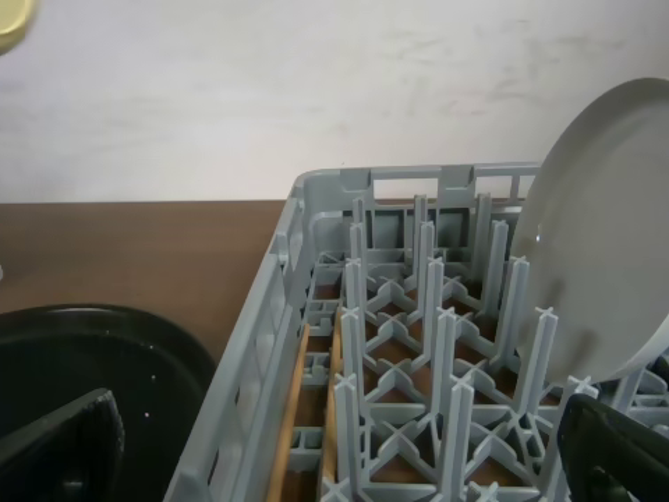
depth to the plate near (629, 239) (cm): 26.5
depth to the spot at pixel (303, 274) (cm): 38.9
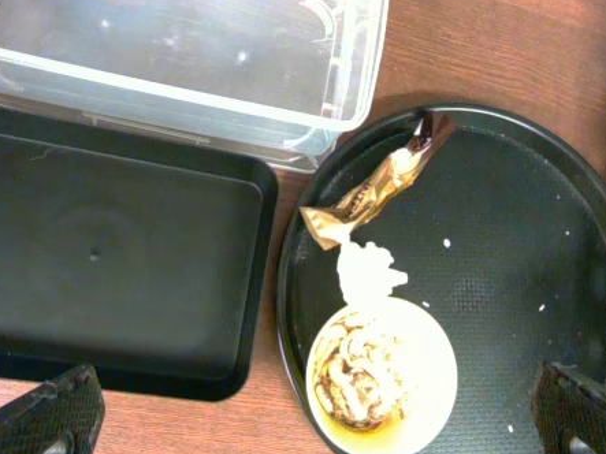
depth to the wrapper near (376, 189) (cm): 38.7
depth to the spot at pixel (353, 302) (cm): 36.1
